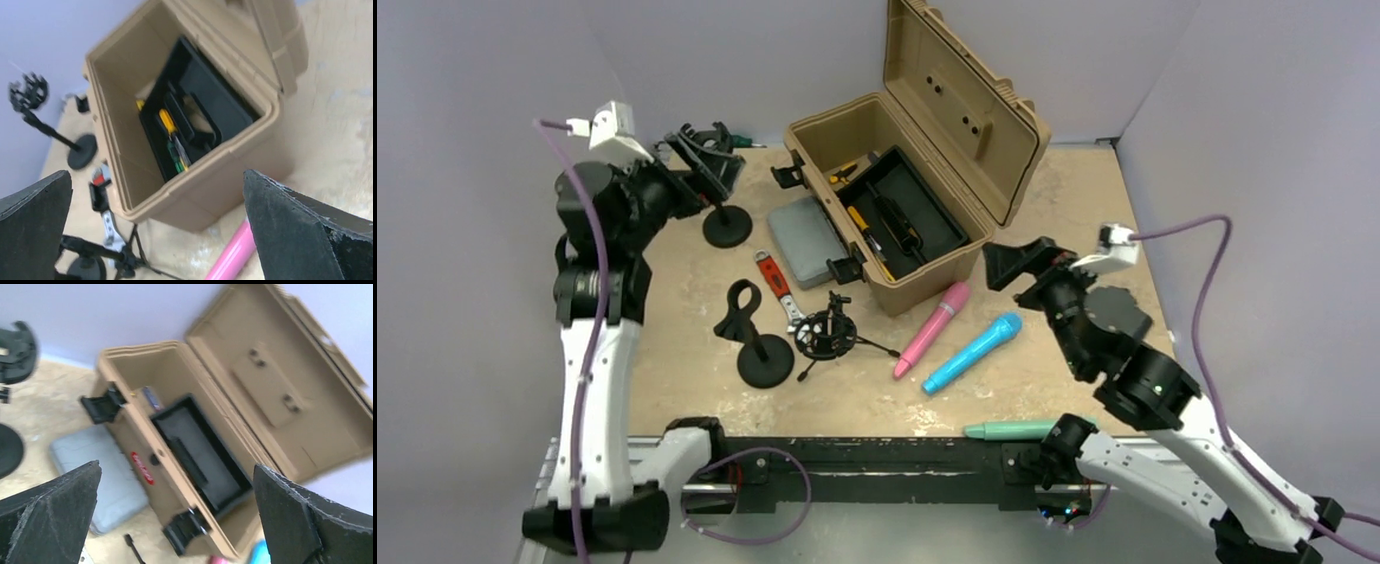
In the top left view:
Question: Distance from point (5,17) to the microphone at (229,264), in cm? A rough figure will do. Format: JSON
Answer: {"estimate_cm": 80}

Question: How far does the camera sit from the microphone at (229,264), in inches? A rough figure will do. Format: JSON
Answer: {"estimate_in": 16}

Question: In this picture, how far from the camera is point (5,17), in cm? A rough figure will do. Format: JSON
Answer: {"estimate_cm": 72}

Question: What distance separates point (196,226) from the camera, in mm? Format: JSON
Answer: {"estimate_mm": 462}

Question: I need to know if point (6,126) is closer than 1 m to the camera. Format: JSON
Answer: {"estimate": true}

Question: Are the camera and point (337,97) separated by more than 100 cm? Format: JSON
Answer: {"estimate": false}

